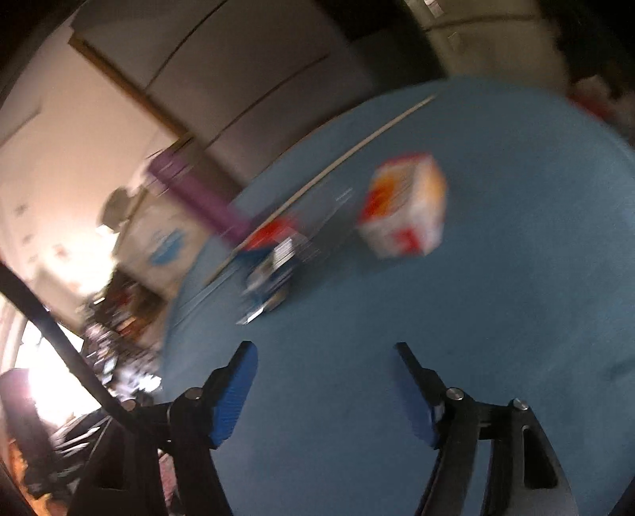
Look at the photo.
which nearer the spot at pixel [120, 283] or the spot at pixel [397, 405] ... the spot at pixel [397, 405]
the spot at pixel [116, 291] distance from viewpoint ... 1677 millimeters
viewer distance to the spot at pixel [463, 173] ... 213 millimeters
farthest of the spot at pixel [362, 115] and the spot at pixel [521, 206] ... the spot at pixel [362, 115]
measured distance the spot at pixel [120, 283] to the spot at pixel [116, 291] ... 98 millimeters
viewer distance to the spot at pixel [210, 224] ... 387 millimeters
